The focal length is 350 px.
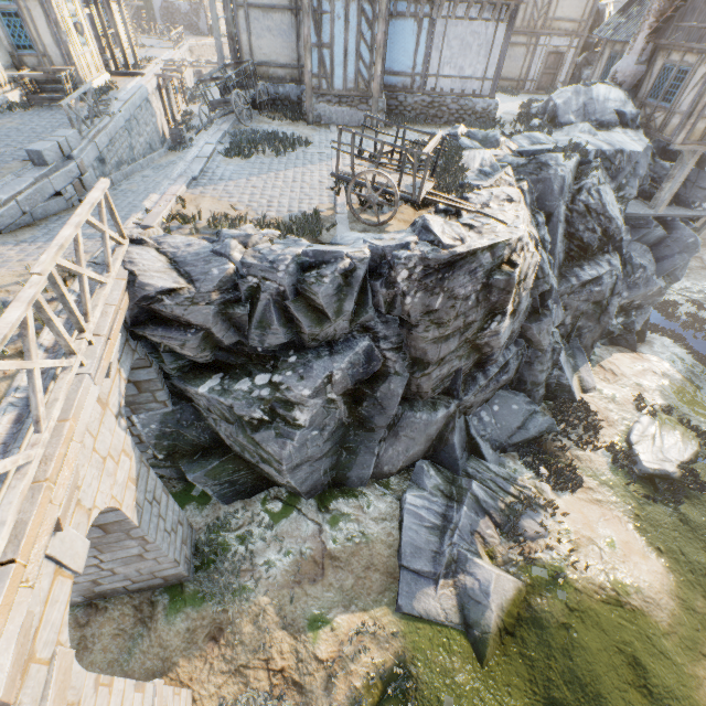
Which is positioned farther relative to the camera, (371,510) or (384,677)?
(371,510)

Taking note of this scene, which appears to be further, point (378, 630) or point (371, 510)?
point (371, 510)

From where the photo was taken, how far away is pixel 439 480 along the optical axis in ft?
35.7

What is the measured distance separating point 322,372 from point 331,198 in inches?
187

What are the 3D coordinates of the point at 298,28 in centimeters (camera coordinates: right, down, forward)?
(-222, -1322, 1436)

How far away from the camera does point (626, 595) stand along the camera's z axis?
31.1 feet

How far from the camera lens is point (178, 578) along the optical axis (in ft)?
26.0

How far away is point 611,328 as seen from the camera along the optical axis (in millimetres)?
17500

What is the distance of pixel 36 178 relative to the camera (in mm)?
8922

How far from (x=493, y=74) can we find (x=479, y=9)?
7.37 feet

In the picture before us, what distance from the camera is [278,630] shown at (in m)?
7.91

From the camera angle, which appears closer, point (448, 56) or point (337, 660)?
point (337, 660)

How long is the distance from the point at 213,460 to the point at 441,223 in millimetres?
7808

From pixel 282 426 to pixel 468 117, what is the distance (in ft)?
52.2

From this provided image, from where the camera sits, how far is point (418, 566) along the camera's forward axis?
9.19 meters

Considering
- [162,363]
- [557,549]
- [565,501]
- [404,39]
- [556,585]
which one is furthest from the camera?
[404,39]

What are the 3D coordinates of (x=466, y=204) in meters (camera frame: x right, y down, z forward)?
(2.53, -3.32, 7.89)

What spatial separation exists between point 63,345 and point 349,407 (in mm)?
5884

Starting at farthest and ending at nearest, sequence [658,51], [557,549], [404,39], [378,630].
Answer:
[658,51], [404,39], [557,549], [378,630]

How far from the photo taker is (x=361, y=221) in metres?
8.11

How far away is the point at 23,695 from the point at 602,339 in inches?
857

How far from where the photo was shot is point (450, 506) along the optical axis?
33.7 ft

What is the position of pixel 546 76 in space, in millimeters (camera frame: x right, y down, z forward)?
(12708, -18139, 23172)
